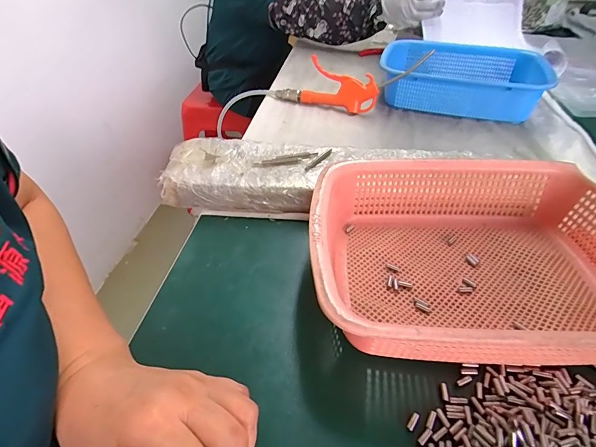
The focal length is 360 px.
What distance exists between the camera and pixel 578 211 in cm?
37.4

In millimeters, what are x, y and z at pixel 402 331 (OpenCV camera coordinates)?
(68, 70, 233)

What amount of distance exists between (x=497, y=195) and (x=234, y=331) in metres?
0.319

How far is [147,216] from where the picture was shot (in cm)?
151.9

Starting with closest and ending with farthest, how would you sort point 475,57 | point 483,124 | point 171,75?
point 483,124, point 475,57, point 171,75

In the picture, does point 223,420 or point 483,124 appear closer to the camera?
point 223,420

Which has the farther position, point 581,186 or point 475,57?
point 475,57

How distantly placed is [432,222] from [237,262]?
0.744ft

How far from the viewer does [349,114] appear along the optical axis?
63.8 cm

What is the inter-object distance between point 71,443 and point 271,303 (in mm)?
177

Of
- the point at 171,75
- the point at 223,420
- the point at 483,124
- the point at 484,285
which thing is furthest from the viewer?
the point at 171,75

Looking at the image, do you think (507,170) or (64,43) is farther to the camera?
(64,43)

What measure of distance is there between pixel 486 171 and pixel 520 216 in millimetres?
75

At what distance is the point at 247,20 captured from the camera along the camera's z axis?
1.036 meters

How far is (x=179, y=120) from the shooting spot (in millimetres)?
1376

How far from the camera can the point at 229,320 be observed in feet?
1.077

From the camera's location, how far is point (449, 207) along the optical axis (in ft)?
1.361

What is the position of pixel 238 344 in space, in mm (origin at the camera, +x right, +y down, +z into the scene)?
(-52, 105, 311)

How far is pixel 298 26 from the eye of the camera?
896 millimetres

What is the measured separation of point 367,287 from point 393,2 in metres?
0.701

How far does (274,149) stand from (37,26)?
1392 millimetres

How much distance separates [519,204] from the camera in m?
0.406

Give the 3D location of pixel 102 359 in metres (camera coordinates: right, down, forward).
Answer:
(-0.134, 0.093, 0.245)
